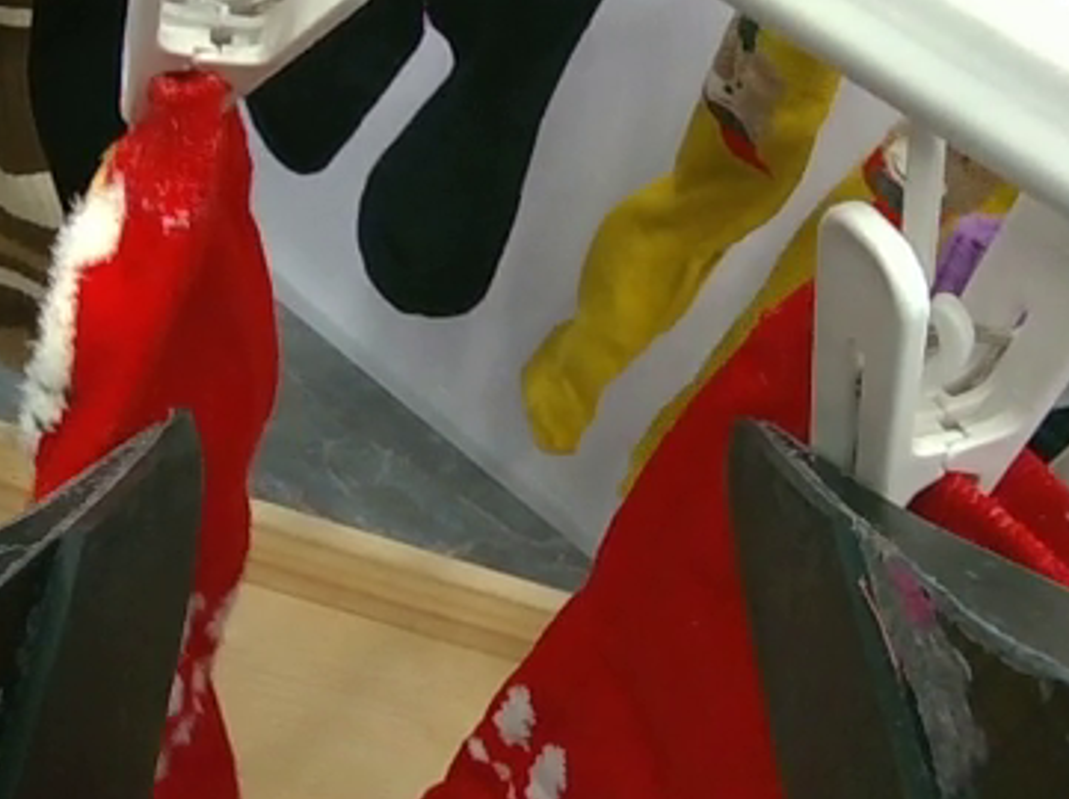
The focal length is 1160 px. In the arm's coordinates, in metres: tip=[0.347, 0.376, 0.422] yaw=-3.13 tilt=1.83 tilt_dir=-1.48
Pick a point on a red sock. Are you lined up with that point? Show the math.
Red sock: pixel (161, 306)
Going straight down, the gripper lands at: (465, 454)
Offset right in the picture ≈ -0.042 m
Offset up in the picture ≈ 0.012 m
Picture right, in the arm's axes = (cos(yaw), sin(yaw)) = (cos(-3.13), sin(-3.13)) = (-1.000, -0.012)
Picture up, in the arm's axes = (-sin(yaw), cos(yaw)) = (0.012, -1.000)
Move = offset right * picture right + offset up * picture up = -0.042 * (-1.000, -0.012) + 0.012 * (0.012, -1.000) = (0.042, -0.011) m
Goal = tip + move = (0.347, 0.376) + (0.042, -0.011) = (0.389, 0.365) m
Distance to move = sqrt(0.042^2 + (-0.011)^2) = 0.043 m
Lined up (within 0.02 m)? 0.043 >= 0.02, so no
